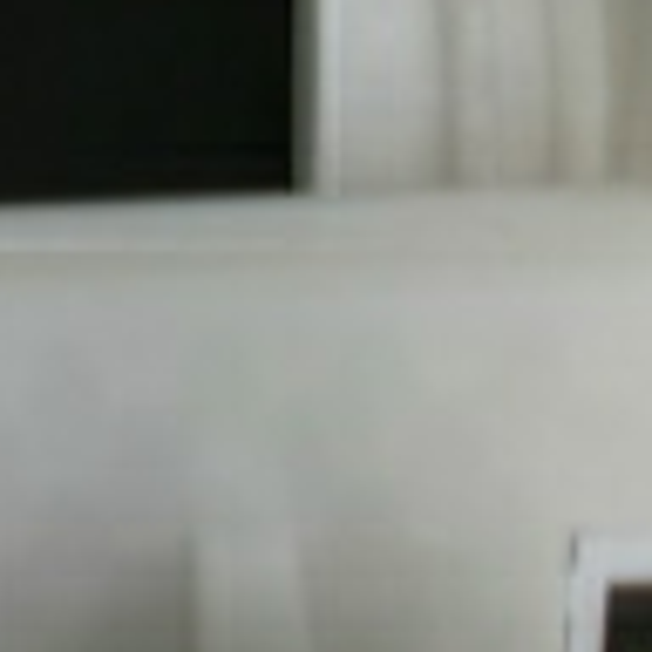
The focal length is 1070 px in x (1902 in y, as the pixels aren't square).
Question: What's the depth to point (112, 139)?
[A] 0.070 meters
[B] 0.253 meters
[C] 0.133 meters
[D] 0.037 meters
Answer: [C]

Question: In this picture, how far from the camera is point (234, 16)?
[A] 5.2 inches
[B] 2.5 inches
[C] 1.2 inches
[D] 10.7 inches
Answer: [A]

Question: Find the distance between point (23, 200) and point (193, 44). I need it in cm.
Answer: 2.4 centimeters

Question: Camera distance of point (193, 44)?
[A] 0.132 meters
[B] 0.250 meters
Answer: [A]

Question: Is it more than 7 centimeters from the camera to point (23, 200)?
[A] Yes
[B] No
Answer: [A]

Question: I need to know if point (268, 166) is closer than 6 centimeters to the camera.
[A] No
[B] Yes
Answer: [A]

